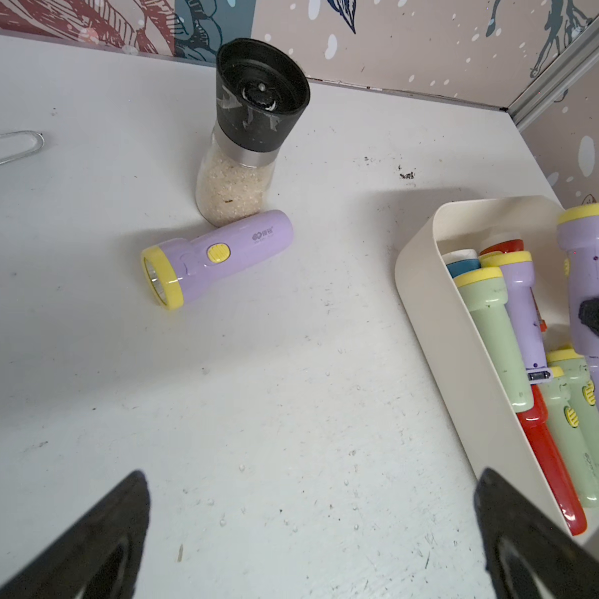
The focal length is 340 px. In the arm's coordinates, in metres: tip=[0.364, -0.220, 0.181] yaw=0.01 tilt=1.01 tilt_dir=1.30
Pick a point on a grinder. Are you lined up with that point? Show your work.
Grinder: pixel (248, 130)
Where the gripper would land if lowered vertically: (214, 482)
Gap right in the image ≈ -0.020 m (as if seen from straight overhead; perspective puts the point's pixel right of the landing spot)
Gap up in the image ≈ 0.188 m
Image right, in the arm's axes = (cos(yaw), sin(yaw)) = (cos(0.01), sin(0.01)) = (1.000, 0.010)
Image up, in the arm's axes = (-sin(yaw), cos(yaw)) = (-0.010, 1.000)
Move = gap right · image right + gap up · image up = -0.020 · (1.000, 0.010) + 0.188 · (-0.010, 1.000) = (-0.022, 0.188) m
Target = tip + move = (0.364, -0.220) + (-0.022, 0.188) = (0.342, -0.032) m
Distance to move = √((-0.022)² + 0.188²) = 0.189 m
Lined up (within 0.02 m)? 0.189 ≥ 0.02, so no
